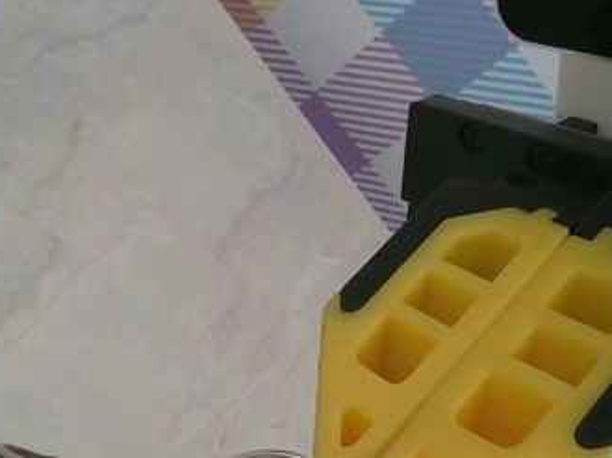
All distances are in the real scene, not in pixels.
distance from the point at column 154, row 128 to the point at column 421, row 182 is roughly 38.5 cm
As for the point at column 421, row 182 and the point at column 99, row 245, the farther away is the point at column 99, row 245.
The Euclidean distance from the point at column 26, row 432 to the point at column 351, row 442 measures 28.0 cm.
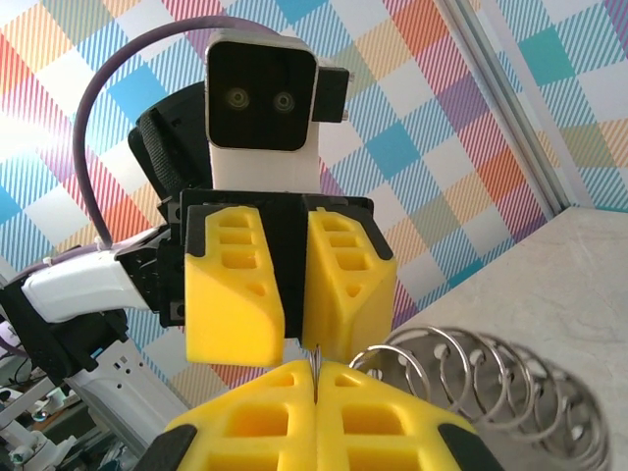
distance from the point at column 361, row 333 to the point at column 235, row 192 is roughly 8.9 cm
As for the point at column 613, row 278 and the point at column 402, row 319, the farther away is the point at column 402, row 319.
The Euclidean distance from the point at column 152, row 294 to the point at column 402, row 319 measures 65.4 cm.
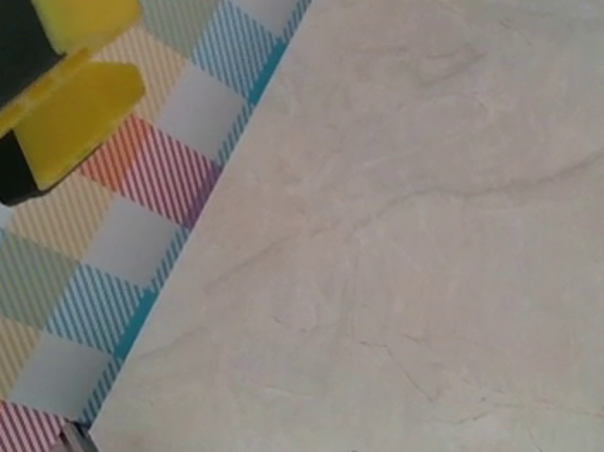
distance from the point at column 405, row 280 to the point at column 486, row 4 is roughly 24.0 cm
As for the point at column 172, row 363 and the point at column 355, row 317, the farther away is the point at column 172, row 363.
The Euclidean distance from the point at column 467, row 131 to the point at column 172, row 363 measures 36.5 cm.
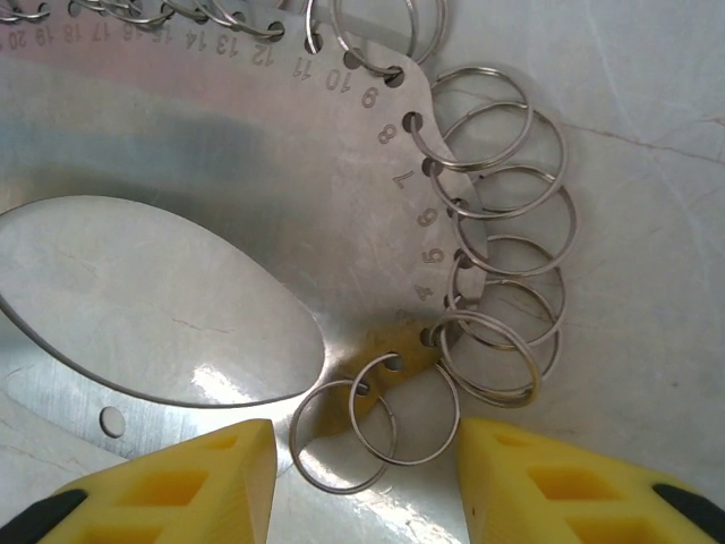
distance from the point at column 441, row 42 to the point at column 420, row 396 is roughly 7.4 cm
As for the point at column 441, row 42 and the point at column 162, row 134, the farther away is the point at column 162, row 134.
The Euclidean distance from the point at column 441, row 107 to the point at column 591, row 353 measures 5.7 cm.
